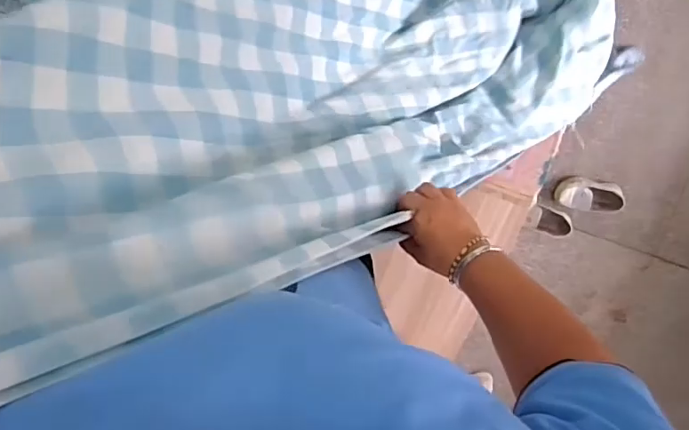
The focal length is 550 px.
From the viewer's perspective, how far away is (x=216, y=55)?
0.56 metres

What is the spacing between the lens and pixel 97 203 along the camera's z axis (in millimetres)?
356

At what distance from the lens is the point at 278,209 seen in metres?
0.45

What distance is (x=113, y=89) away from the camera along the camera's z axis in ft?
1.42

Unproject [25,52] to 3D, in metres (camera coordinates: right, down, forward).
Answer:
(-0.237, -0.123, 0.346)

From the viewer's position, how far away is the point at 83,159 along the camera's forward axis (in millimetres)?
362

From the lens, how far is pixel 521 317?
0.48 metres

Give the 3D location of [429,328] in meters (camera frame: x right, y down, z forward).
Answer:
(0.235, 0.305, 1.442)

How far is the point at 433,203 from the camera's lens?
24.12 inches

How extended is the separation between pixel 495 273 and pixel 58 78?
42.7 cm

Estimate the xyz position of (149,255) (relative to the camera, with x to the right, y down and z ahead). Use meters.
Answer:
(-0.122, 0.027, 0.329)

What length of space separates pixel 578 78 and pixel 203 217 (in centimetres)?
103.2

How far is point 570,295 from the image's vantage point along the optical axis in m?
1.71

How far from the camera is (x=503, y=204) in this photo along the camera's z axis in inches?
52.34
